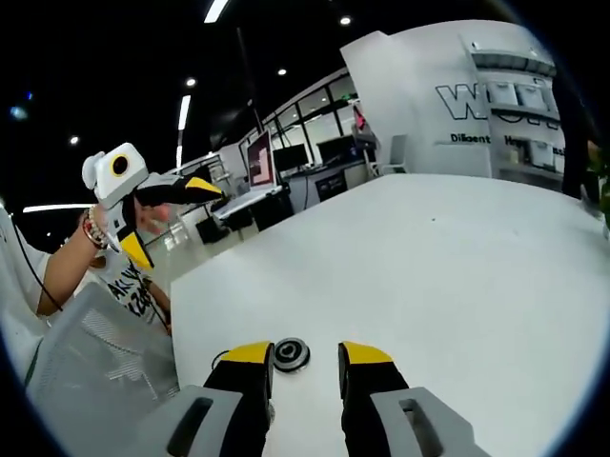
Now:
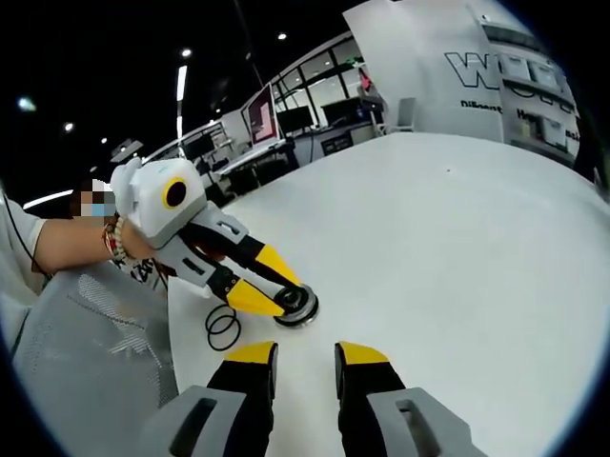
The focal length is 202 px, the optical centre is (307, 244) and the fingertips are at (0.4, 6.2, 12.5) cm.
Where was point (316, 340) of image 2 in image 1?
[308, 383]
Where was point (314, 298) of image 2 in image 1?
[306, 349]
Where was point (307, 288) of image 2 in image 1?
[300, 342]
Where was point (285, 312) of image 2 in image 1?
[281, 362]
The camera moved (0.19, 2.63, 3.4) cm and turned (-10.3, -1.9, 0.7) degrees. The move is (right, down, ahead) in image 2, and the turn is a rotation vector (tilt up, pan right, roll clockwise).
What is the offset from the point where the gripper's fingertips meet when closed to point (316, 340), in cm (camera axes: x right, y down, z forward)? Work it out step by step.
Match in image 1: (308, 383)
Lens distortion: too large to triangulate
Depth ≈ 15.7 cm
Right of the camera ≈ 0.7 cm
Down from the camera ≈ 8.1 cm
From the fingertips = (right, down, depth) - fingertips = (0.7, 8.1, 15.7) - (0.4, 6.2, 12.5) = (0.3, 1.9, 3.2) cm
Between the fingers? no
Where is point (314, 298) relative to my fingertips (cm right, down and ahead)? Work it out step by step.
Match in image 1: (306, 349)
Lens distortion: small
Without the rotation = (306, 349) rotated by (10.3, 1.9, -0.7) degrees = (314, 306)
Disparity in y = 306 - 298 = 8 px, too small to triangulate
Depth ≈ 17.5 cm
Right of the camera = (x - centre x) × depth / focal length = (314 - 307) × 17.5 / 202 = 0.6 cm
Down from the camera = (y - centre y) × depth / focal length = (298 - 244) × 17.5 / 202 = 4.7 cm
From the fingertips = (right, down, depth) - fingertips = (0.6, 4.7, 17.5) - (0.4, 6.2, 12.5) = (0.2, -1.5, 5.0) cm
Between the fingers? no
